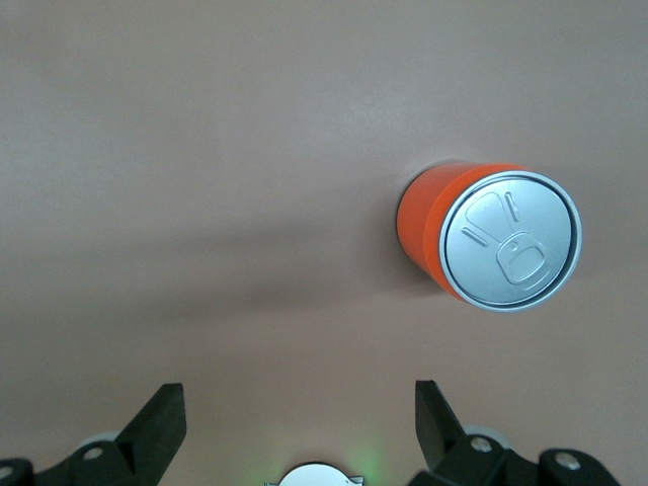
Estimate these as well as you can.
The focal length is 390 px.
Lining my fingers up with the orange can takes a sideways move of 202 millimetres to the right.
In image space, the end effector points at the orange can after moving up.
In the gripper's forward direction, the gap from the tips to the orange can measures 283 millimetres.
